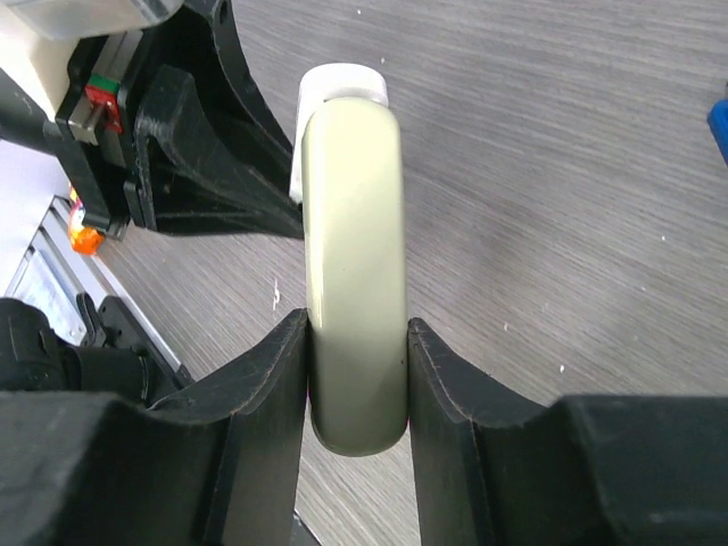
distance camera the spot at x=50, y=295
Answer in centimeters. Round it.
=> 51
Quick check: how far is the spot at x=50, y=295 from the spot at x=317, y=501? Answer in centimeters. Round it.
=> 42
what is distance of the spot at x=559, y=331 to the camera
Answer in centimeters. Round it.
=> 22
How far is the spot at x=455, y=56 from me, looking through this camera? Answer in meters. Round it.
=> 0.29
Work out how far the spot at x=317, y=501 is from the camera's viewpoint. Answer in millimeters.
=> 278
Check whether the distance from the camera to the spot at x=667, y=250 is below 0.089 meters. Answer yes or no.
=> No.
